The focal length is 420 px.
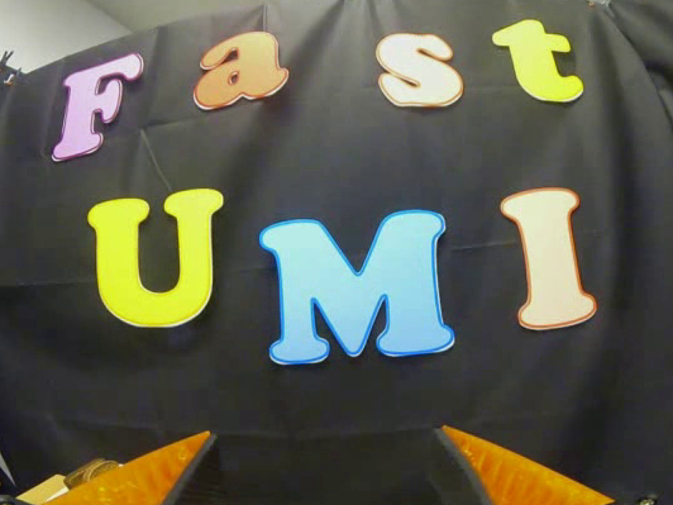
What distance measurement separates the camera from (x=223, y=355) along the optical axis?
0.797 m

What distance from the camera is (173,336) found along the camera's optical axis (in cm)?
80.9

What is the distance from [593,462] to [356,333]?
0.639 m

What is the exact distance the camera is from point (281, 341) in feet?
2.579

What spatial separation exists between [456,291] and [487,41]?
757 mm

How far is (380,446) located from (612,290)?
24.05 inches

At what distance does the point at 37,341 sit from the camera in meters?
0.776

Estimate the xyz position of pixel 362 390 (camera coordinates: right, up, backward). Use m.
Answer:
(0.052, -0.306, -0.762)

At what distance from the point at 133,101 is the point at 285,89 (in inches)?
15.66

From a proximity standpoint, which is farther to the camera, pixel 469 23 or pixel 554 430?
pixel 469 23

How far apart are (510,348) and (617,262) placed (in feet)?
1.074

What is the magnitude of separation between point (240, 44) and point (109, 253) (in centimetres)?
68.2

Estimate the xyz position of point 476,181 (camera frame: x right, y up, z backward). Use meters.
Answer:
(0.294, 0.170, -0.816)

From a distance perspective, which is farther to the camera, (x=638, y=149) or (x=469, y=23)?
(x=469, y=23)

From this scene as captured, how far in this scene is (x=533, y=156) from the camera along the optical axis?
2.677ft

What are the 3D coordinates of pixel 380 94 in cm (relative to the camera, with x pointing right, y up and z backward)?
(10.2, 41.3, -87.8)

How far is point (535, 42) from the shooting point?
0.888 metres

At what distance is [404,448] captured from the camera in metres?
0.730

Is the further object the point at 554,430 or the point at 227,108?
the point at 227,108

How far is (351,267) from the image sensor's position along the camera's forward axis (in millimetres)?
802

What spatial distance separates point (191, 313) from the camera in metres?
0.801
